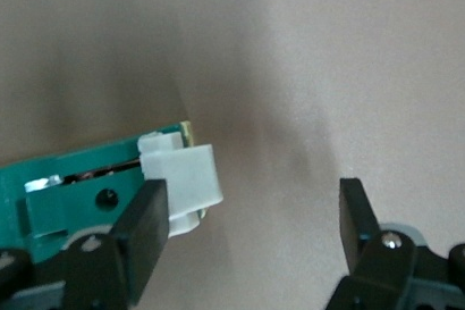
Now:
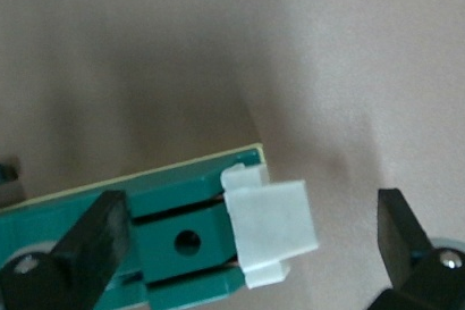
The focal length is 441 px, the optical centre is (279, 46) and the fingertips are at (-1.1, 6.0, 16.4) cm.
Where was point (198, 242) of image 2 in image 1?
[116, 200]
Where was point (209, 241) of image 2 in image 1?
[125, 198]
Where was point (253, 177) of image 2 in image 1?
[166, 142]
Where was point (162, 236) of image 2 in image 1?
[85, 194]
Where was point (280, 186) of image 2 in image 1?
[189, 149]
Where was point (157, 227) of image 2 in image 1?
[80, 186]
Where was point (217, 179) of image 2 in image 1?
[134, 144]
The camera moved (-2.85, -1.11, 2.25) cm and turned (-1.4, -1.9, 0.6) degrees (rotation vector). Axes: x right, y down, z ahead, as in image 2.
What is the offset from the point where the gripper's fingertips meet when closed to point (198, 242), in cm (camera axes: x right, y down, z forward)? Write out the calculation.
Same point in image 1: (116, 200)
Lens distortion: small
Without the rotation = (116, 200) rotated by (1.4, 1.9, -0.6) degrees = (135, 188)
Parallax in x = 135 - 198 = -63 px
Pixels from centre = 135 - 279 = -144 px
Depth = (focal length * move right - pixels from centre * move ahead) / parallax = (441 * (-2.85) - (-144) * 2.25) / (-63) = (-1256.85 - (-324)) / (-63) = -932.85 / (-63) = 14.8 cm
Right of the camera = (x - centre x) * depth / focal length = (198 - 279) * 14.8 / 441 = -2.7 cm
Down from the camera = (y - centre y) * depth / focal length = (242 - 46) * 14.8 / 441 = 6.6 cm
Offset = (right, down, depth) - fingertips = (-2.7, 6.6, 14.8) - (-1.1, 6.0, 16.4) = (-1.6, 0.6, -1.6) cm
Between the fingers? yes
